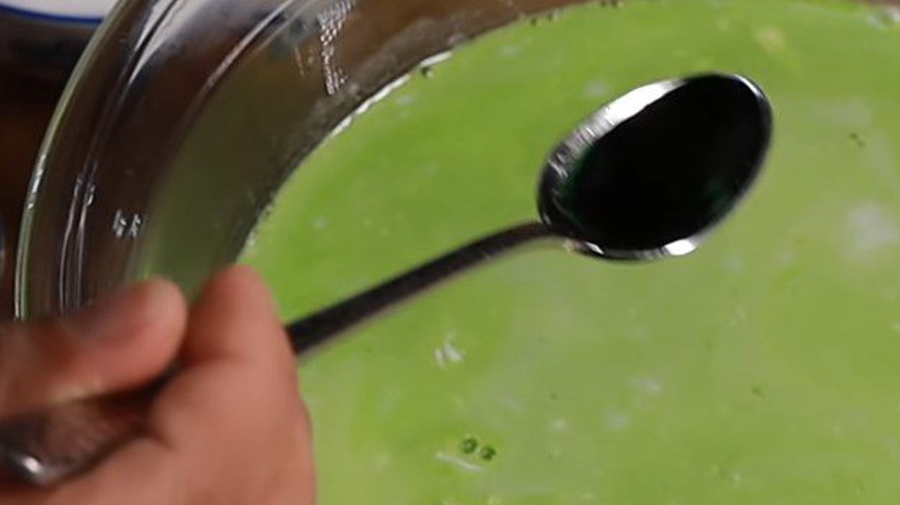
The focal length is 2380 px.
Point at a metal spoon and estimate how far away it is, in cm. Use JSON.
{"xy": [583, 206], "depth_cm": 39.2}
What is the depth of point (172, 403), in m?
0.24
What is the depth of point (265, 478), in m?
0.25
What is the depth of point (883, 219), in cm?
43.5
